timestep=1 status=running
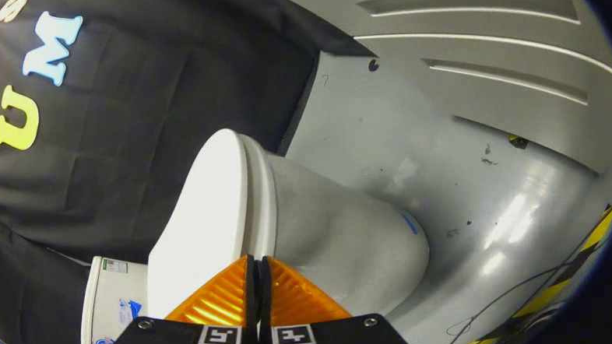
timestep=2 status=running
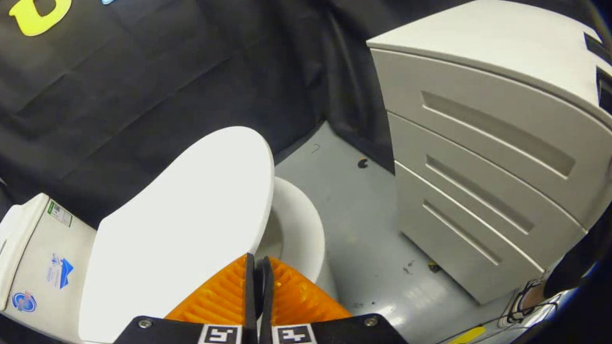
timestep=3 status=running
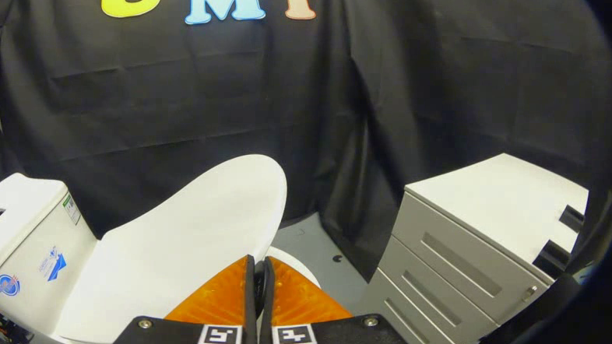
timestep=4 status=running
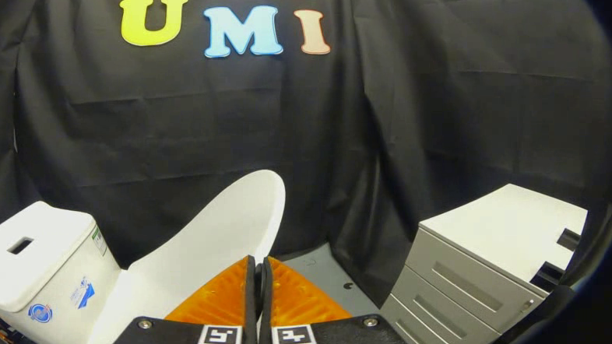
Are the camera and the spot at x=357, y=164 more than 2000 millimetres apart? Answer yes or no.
no

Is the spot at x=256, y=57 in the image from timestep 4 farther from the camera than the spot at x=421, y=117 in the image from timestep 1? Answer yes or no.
yes

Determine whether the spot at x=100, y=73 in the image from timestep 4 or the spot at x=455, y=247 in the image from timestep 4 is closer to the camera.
the spot at x=455, y=247 in the image from timestep 4

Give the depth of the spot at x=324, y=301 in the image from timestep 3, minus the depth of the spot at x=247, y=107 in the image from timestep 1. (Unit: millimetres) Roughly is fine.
-811 millimetres

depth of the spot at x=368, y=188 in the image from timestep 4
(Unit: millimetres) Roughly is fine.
1199 millimetres

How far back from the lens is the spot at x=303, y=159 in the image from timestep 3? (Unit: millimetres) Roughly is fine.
1163 millimetres

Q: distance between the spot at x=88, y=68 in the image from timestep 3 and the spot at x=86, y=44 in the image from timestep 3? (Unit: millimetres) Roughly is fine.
117 millimetres

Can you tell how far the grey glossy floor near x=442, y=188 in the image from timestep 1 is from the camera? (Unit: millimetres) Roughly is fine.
444 millimetres

